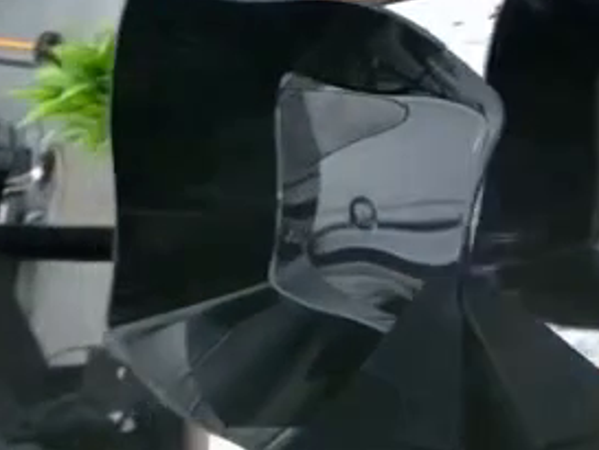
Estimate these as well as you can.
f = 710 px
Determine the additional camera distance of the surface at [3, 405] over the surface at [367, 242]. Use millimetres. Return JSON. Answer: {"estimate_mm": 553}
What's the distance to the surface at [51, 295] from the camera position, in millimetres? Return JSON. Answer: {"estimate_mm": 3355}
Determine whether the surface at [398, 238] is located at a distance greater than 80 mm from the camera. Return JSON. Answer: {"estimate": true}
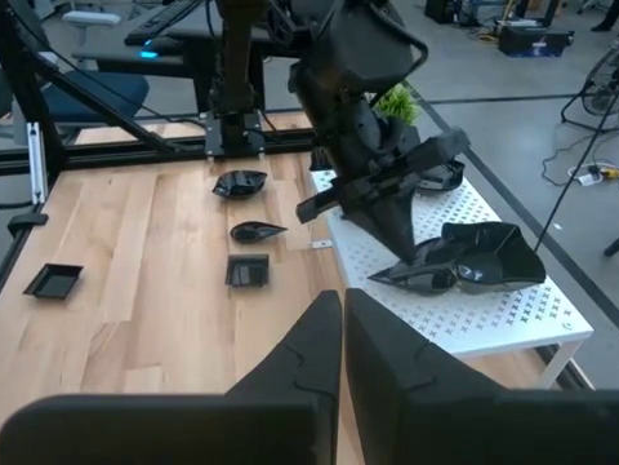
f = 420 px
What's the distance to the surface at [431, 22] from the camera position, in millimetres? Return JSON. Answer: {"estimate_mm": 4991}
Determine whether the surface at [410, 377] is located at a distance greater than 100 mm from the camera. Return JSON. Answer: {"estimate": false}
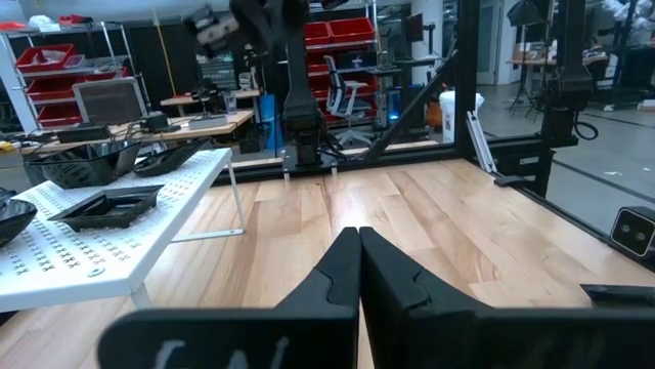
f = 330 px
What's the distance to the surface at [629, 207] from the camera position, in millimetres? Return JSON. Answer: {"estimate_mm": 382}
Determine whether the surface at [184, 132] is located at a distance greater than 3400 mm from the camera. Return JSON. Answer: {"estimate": false}
